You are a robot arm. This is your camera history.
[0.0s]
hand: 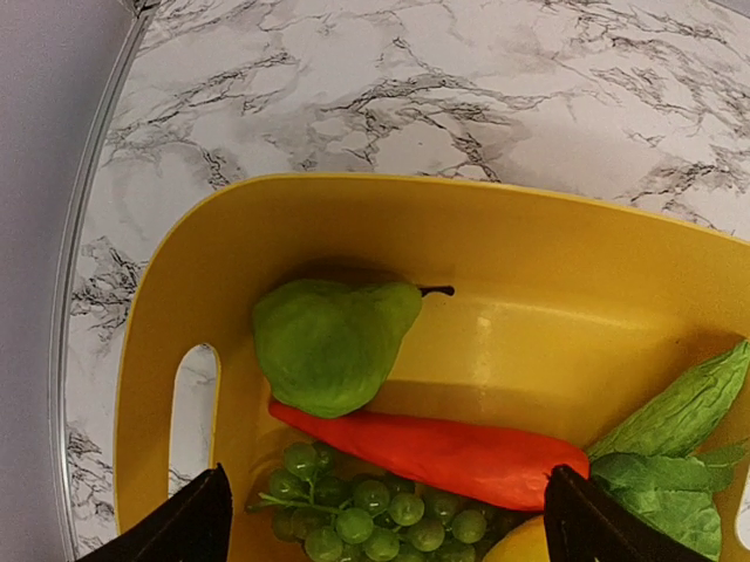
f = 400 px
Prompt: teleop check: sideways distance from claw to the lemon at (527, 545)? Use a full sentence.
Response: To line the gripper up with the lemon at (527, 545), it needs to move 66 mm right.

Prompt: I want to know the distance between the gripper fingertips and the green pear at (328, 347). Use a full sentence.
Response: The distance from the fingertips to the green pear at (328, 347) is 76 mm.

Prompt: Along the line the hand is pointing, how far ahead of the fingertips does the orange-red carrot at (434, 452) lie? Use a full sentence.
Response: Measured along the approach axis, the fingertips are short of the orange-red carrot at (434, 452) by 68 mm.

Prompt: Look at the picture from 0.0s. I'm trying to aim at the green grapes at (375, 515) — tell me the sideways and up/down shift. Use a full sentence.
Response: You point straight at the green grapes at (375, 515) after moving 5 mm left and 92 mm down.

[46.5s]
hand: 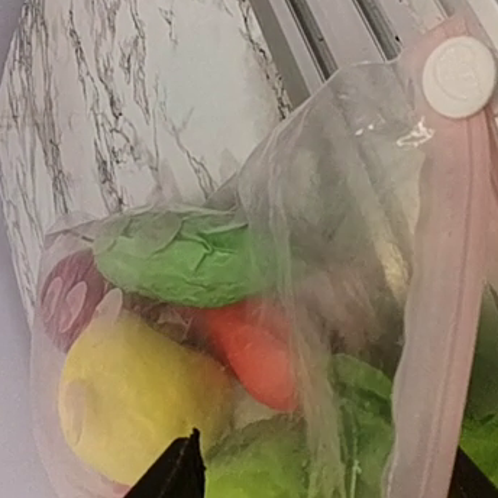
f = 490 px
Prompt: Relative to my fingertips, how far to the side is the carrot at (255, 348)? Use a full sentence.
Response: Seen from the wrist camera, the carrot at (255, 348) is offset from the fingertips by 22 mm left.

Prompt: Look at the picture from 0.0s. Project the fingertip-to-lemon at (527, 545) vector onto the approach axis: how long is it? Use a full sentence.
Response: Moving straight along its axis, the tool tip reaches the level of the lemon at (527, 545) after 23 mm.

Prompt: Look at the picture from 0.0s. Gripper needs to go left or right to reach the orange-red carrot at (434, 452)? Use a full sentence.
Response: To grasp the orange-red carrot at (434, 452), the jaws have to slide right.

